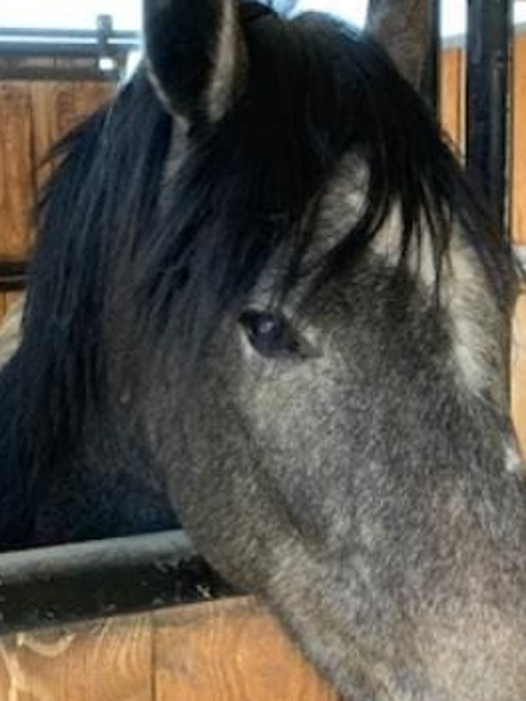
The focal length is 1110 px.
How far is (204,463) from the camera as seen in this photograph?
897 millimetres

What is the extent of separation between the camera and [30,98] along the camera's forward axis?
3802 mm

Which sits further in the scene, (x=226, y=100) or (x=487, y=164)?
(x=487, y=164)

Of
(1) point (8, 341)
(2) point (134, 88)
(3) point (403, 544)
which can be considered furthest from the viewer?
(1) point (8, 341)

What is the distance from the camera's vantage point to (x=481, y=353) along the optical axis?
851 millimetres

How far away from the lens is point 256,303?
0.85m

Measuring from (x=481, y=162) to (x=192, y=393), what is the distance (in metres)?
0.41

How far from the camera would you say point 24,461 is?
4.09ft

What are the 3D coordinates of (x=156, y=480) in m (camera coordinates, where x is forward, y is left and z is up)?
(1.07, 0.10, -0.13)

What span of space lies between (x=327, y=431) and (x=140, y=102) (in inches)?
13.6

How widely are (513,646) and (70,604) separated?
0.33 metres

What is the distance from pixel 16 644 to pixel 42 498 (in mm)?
414

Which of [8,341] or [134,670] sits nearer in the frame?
[134,670]

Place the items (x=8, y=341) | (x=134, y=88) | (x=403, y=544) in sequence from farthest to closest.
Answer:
(x=8, y=341)
(x=134, y=88)
(x=403, y=544)

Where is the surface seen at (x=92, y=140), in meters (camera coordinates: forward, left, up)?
(1.11, 0.17, 0.21)

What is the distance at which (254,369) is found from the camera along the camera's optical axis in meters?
0.86

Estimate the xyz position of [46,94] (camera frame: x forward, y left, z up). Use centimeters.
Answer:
(383, 74, 87)

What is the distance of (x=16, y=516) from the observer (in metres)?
1.27

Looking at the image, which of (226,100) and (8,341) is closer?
(226,100)

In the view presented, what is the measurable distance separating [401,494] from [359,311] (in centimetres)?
14

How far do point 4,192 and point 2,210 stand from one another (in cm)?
7

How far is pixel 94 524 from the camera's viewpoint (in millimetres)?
1189

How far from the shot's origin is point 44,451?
1198mm
